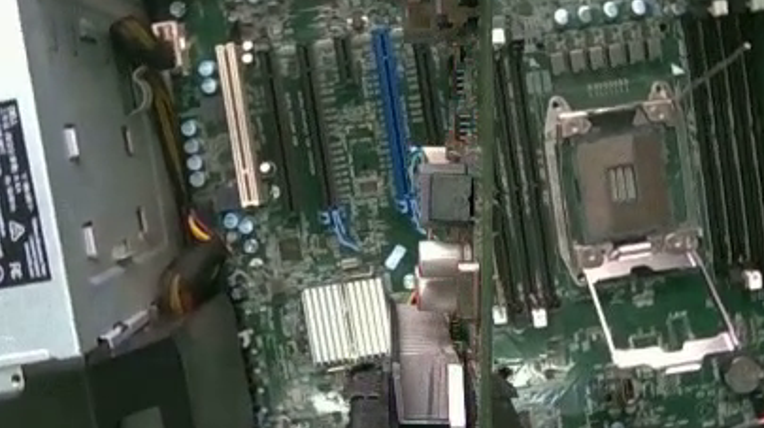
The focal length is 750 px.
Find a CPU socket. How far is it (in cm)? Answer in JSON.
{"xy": [621, 185], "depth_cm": 39.8}
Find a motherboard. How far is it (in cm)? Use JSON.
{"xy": [642, 215], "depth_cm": 39.8}
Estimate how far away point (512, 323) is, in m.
0.396
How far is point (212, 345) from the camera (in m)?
0.338
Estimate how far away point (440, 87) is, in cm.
39.5
